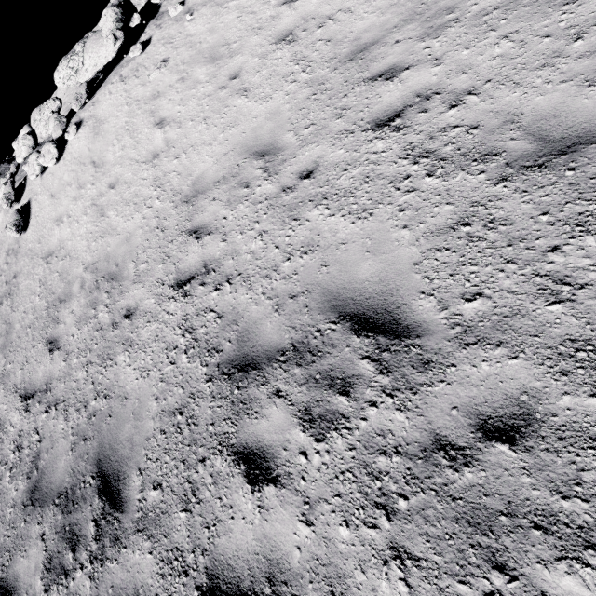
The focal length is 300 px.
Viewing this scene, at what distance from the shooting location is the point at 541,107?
3223 mm

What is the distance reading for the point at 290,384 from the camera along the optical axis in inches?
131

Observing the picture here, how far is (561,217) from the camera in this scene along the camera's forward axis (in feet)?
8.71

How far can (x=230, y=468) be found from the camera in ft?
10.6

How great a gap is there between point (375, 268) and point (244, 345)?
195 cm

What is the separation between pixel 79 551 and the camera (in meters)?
3.75

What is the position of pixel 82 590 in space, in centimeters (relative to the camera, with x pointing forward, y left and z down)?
(346, 250, 340)

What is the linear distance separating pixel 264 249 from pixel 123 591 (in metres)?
4.35

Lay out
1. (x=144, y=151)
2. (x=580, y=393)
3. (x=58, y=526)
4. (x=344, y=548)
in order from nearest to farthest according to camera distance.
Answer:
(x=580, y=393) → (x=344, y=548) → (x=58, y=526) → (x=144, y=151)

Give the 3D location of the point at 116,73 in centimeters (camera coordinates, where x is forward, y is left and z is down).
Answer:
(990, 602, -747)

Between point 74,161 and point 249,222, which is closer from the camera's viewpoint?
point 249,222

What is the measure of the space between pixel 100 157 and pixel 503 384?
10556mm

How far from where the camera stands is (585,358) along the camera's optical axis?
7.09 feet

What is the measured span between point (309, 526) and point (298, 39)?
8.36 meters

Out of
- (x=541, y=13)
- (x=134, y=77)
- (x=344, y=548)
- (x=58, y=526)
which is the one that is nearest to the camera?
(x=344, y=548)

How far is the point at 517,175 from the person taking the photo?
3.04m

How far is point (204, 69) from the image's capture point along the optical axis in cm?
759

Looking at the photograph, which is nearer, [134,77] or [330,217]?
[330,217]

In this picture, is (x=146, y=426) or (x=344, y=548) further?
(x=146, y=426)

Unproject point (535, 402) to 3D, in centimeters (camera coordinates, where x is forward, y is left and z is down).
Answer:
(219, -175, 77)

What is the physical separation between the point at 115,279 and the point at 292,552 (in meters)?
5.97

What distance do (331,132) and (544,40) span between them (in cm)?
273

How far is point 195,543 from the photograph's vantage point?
303 cm
